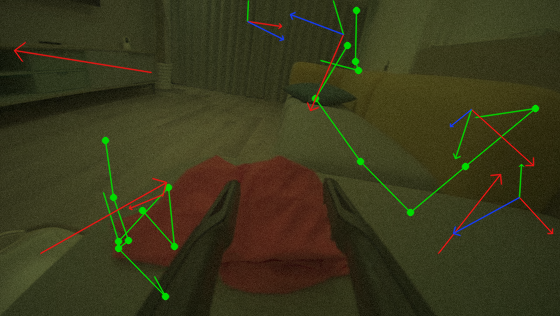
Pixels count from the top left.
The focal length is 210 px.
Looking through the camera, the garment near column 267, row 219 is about 23cm away.
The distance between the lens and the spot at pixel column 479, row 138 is 63cm.
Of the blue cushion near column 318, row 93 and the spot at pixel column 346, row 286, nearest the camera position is the spot at pixel column 346, row 286.
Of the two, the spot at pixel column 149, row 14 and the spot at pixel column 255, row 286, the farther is the spot at pixel column 149, row 14.
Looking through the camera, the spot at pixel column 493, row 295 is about 25cm away.
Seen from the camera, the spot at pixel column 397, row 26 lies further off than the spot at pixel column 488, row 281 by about 172cm.
